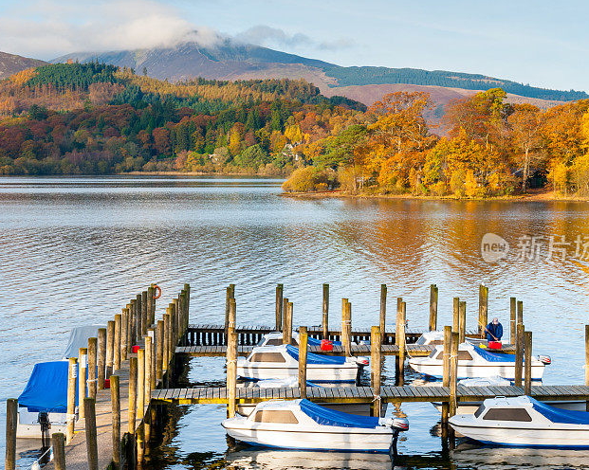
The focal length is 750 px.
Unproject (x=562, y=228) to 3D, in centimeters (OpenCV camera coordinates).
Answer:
(2843, -65, 7919)

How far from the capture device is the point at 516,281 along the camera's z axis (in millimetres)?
49160

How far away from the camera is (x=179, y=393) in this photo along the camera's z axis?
2264 centimetres

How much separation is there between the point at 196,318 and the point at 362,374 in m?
10.6

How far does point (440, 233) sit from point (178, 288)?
37.3 m

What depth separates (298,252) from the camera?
6246 centimetres

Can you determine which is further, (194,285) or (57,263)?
(57,263)

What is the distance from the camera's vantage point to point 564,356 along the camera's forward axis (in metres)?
31.5

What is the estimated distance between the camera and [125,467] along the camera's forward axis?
19120 millimetres

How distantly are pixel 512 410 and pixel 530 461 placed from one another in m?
1.48

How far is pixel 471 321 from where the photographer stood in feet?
125

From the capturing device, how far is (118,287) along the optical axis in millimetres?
45841

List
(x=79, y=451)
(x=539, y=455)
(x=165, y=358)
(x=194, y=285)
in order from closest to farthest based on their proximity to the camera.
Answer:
(x=79, y=451) < (x=539, y=455) < (x=165, y=358) < (x=194, y=285)

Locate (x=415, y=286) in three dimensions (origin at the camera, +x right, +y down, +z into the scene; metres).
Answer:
(7.65, 3.26, 47.26)

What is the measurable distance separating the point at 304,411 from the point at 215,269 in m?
32.7

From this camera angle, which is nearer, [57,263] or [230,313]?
[230,313]

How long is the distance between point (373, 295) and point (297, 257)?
52.4ft

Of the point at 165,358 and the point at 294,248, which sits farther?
the point at 294,248

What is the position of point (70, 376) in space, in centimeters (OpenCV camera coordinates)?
(-619, 392, 2092)

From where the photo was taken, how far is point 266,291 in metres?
45.2

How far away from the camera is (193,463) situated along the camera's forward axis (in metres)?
20.9

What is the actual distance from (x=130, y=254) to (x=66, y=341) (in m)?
28.2

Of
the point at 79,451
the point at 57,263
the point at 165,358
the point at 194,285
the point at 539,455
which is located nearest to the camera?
the point at 79,451
